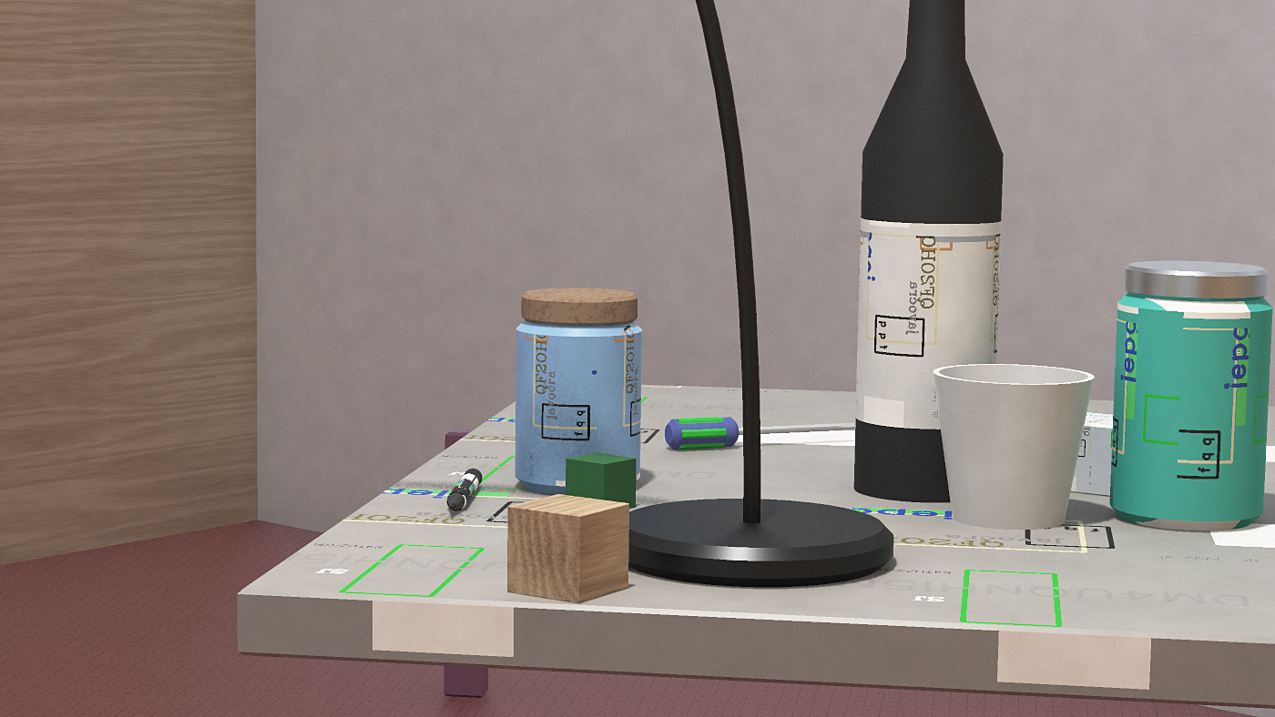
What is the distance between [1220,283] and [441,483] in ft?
1.421

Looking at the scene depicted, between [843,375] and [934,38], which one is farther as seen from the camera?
[843,375]

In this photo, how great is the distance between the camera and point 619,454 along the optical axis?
1.330 metres

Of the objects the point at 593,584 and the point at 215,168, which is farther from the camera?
the point at 215,168

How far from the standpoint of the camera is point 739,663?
1.057 metres

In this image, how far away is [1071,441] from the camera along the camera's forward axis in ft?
4.107

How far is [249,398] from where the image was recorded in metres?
5.005

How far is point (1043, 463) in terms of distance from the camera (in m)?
1.244

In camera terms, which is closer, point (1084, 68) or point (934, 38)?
point (934, 38)

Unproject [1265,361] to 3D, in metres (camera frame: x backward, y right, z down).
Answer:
(-1.257, 0.320, 0.002)

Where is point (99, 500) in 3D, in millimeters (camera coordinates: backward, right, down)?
(-4737, -1033, 274)

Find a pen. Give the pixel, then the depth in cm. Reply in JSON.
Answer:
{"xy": [464, 489], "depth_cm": 129.0}

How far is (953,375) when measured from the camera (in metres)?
1.297

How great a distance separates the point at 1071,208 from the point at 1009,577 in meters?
2.701

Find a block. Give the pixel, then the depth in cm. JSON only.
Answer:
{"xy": [602, 478], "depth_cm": 127.6}

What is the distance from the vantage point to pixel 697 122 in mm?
4226

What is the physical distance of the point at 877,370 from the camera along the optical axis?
1.330 m

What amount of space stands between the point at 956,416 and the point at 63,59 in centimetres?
359.4

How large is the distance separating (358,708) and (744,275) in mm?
2568
